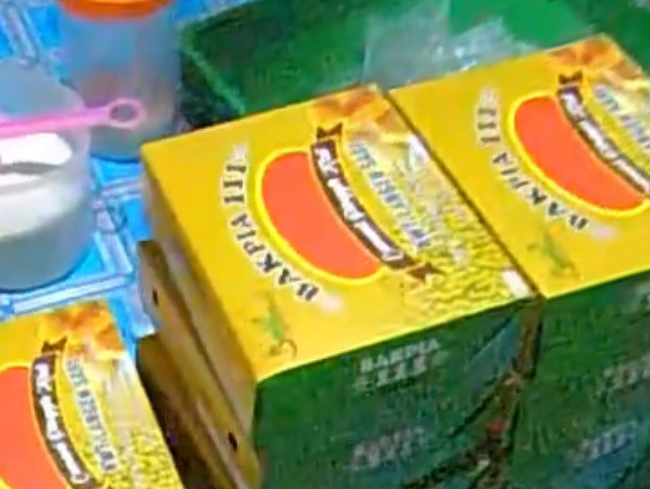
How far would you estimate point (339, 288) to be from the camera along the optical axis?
476 millimetres

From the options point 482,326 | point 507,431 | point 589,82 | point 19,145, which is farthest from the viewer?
point 19,145

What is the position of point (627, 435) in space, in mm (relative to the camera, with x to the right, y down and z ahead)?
(155, 101, 586)

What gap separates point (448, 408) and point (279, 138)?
15.2cm

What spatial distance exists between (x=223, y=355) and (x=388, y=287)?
3.11 inches

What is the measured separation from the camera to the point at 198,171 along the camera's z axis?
0.516m

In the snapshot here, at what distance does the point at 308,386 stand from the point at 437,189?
0.392 feet

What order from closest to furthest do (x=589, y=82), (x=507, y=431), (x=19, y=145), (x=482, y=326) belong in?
1. (x=482, y=326)
2. (x=507, y=431)
3. (x=589, y=82)
4. (x=19, y=145)

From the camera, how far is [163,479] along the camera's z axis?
521 millimetres

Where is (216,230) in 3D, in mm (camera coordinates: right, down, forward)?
(-49, -6, 489)

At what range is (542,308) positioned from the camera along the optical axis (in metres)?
0.488

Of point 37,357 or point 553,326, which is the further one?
point 37,357

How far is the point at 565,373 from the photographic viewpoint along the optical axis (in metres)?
0.524

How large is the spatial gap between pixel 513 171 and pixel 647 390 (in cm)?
13.1

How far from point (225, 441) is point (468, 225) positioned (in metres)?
0.146

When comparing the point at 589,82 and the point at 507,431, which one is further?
the point at 589,82

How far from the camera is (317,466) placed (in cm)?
48.4

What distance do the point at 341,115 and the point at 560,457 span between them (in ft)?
0.673

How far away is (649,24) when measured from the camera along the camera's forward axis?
1.010 meters

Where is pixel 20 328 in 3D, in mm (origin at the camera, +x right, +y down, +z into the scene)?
(-164, 45, 572)

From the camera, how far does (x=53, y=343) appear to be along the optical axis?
0.569 meters

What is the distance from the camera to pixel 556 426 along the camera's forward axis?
0.545m

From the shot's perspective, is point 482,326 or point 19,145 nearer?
point 482,326
